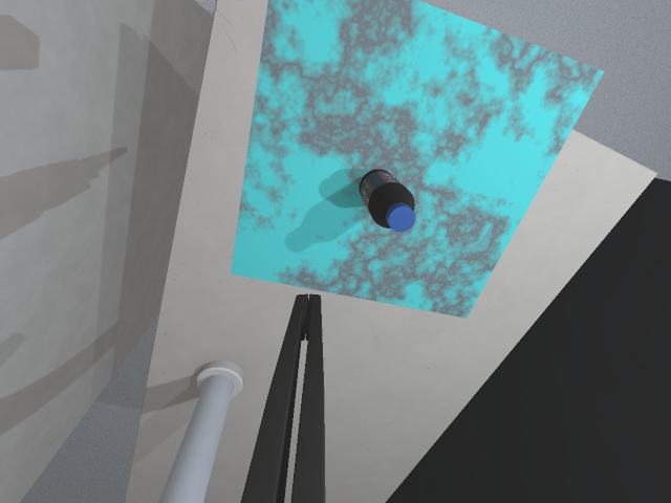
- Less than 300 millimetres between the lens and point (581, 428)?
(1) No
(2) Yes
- 1
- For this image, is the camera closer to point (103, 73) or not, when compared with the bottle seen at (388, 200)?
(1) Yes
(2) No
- 2
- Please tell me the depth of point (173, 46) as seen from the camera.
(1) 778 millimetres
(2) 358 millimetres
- 1
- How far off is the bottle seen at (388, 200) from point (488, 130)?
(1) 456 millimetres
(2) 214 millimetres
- 2
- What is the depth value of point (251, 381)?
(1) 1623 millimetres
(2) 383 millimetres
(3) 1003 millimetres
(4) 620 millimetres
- 4
